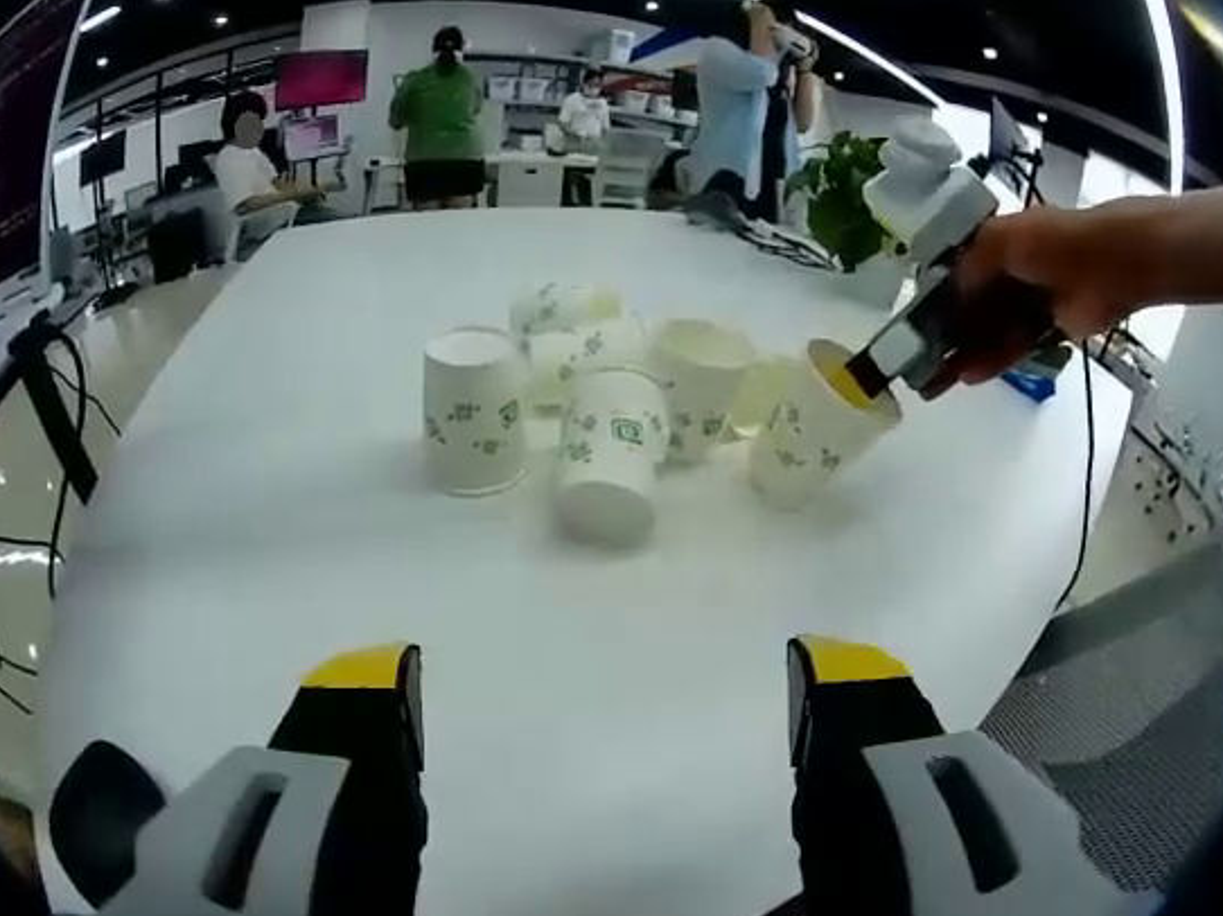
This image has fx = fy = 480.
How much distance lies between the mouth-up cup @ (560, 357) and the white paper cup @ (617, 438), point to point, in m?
about 0.107 m

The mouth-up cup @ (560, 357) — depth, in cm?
about 33.2 cm

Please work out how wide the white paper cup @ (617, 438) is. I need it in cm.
about 5.1 cm

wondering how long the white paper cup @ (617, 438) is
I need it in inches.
about 4.0 in

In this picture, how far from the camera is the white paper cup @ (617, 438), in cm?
about 24.9 cm

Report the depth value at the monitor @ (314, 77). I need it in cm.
about 170.1 cm

